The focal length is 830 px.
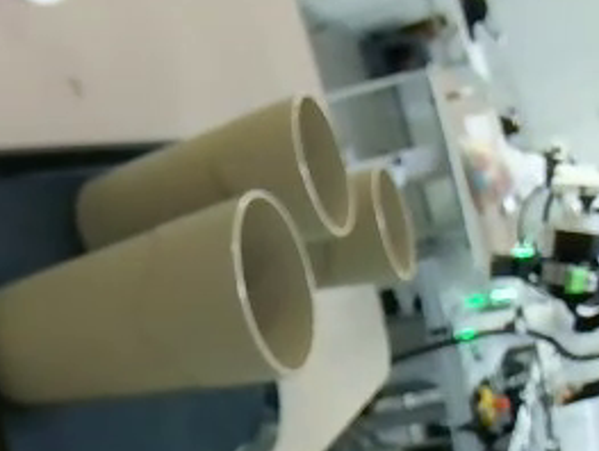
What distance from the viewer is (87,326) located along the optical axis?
0.37 meters

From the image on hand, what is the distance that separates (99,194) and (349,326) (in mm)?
500

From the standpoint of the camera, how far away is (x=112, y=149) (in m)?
0.55

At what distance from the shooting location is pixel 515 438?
2347 millimetres

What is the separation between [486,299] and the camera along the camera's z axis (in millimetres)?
2551

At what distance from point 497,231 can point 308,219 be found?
191.5 centimetres

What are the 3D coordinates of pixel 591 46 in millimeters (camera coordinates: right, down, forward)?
(1814, -1144, 4896)

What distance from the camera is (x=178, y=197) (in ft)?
1.56

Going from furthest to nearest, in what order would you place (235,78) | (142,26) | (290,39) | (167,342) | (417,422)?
(417,422) → (290,39) → (235,78) → (142,26) → (167,342)

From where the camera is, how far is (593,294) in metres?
0.93

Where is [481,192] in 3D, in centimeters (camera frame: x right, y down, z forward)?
(47.3, -9.2, 212.5)

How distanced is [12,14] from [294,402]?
0.43 meters

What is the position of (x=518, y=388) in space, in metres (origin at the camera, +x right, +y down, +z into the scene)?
(0.698, 0.498, 2.526)

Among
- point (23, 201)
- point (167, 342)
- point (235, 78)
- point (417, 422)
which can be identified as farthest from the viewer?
point (417, 422)

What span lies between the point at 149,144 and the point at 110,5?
118 millimetres

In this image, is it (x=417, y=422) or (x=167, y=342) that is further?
(x=417, y=422)

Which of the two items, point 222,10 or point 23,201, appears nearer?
point 23,201

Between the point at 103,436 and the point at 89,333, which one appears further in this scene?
the point at 103,436

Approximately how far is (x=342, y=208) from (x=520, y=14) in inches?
190.79

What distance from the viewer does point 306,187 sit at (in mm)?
449

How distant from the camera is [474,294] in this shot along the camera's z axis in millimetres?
2552

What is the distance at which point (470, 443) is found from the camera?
2372 mm

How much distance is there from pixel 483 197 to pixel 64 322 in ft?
6.11
